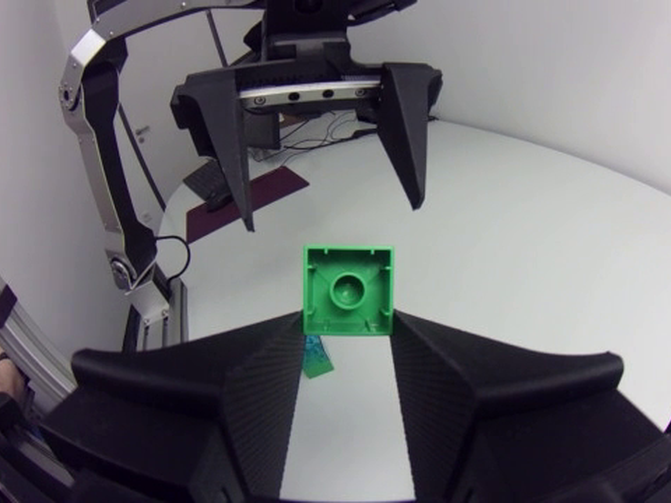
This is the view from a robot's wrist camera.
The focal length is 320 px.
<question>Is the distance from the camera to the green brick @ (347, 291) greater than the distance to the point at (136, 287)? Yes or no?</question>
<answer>No</answer>
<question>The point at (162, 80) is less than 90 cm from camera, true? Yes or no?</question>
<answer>No</answer>
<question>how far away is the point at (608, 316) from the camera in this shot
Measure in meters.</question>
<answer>0.262 m</answer>
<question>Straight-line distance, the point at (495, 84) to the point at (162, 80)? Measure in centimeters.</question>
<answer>261.3 cm</answer>
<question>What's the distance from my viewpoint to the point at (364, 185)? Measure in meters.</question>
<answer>0.714 m</answer>
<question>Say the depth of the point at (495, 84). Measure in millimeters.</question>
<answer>698 mm</answer>
